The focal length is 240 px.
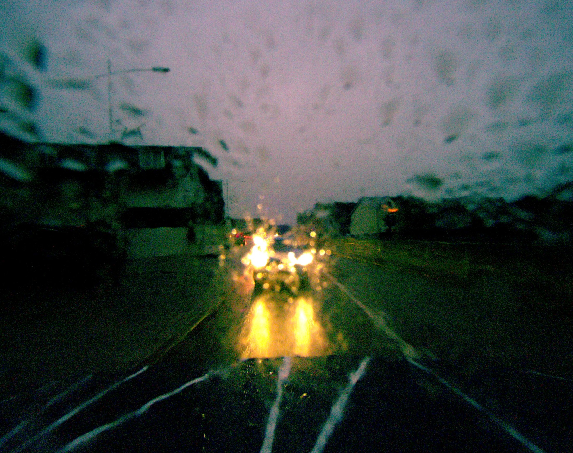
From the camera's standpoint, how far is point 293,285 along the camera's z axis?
285 inches

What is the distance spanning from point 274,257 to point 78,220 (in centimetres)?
2065

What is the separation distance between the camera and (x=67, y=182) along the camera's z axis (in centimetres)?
1952

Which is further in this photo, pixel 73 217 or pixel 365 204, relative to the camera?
pixel 365 204

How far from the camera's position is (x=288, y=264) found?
288 inches

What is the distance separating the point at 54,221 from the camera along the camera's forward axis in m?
19.4

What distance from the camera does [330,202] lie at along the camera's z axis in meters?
69.5

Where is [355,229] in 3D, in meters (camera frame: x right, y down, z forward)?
(16.19, 0.80, 55.68)

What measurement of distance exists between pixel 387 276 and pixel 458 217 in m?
51.9

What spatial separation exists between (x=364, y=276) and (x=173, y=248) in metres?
13.9

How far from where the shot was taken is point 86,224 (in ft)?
64.3

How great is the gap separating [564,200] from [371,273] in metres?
12.3

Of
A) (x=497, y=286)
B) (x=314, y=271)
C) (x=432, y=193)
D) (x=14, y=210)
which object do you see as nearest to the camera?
(x=497, y=286)

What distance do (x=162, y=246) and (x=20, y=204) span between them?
12723mm

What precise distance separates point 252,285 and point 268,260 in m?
0.96

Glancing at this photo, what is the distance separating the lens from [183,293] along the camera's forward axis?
6965mm

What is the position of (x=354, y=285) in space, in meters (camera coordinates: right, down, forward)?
(2.23, 1.95, 7.68)

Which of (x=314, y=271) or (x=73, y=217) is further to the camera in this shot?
(x=73, y=217)

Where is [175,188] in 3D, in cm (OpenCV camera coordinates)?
(-945, -321, 2042)

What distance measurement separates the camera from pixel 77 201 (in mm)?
19580

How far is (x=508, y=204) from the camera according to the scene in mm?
57835

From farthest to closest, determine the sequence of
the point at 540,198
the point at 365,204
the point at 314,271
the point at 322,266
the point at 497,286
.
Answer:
the point at 365,204, the point at 540,198, the point at 322,266, the point at 314,271, the point at 497,286

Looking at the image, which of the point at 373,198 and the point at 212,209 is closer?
the point at 212,209
